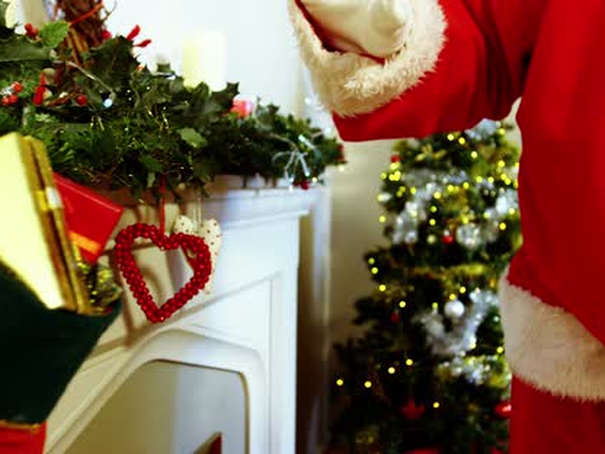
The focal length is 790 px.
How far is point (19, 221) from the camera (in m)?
0.65
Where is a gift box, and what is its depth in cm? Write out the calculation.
Location: (87, 217)
Opposite edges: (55, 173), (101, 255)
Size in pixels = √((101 - 55)² + (255 - 173)²) = 94 px
Real size ≈ 8.9 cm
Depth = focal length × real size / size in pixels = 790 × 8.9 / 94 = 74.8 cm
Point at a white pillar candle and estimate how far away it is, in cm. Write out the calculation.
Location: (205, 60)
Opposite edges: (202, 32), (213, 89)
Size in pixels = √((213 - 202)² + (89 - 32)²) = 58 px
Real size ≈ 10.5 cm
Depth = focal length × real size / size in pixels = 790 × 10.5 / 58 = 143.0 cm
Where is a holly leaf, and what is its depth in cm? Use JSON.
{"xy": [18, 53], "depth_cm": 85.6}
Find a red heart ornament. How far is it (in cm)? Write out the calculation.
Location: (163, 245)
Opposite edges: (117, 237), (198, 291)
Size in pixels = √((198 - 117)² + (291 - 237)²) = 97 px
Real size ≈ 12.7 cm
Depth = focal length × real size / size in pixels = 790 × 12.7 / 97 = 103.4 cm
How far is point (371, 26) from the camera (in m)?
0.92
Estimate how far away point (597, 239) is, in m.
0.93
